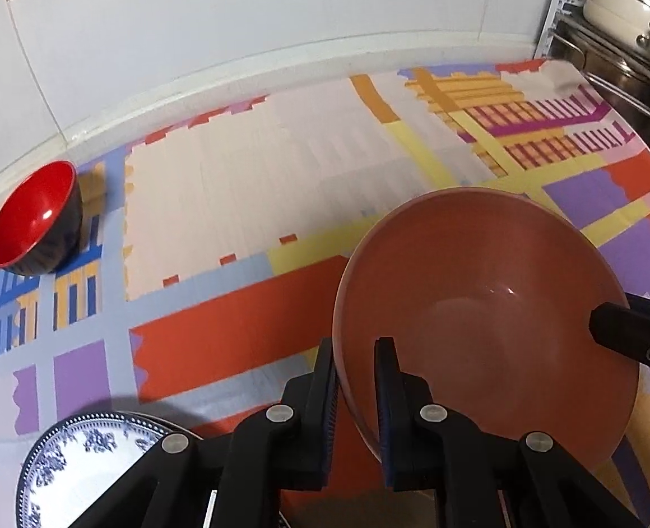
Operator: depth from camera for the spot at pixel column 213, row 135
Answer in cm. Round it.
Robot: 32 centimeters
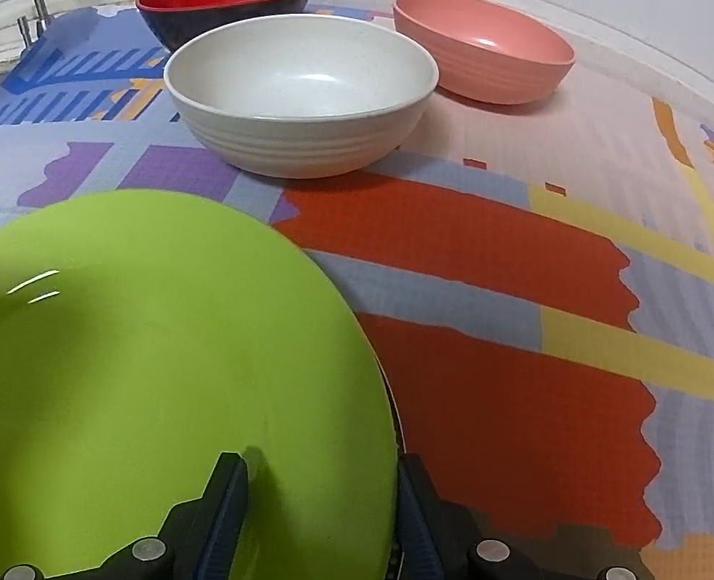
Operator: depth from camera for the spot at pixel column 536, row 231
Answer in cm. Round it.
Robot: 20 centimeters
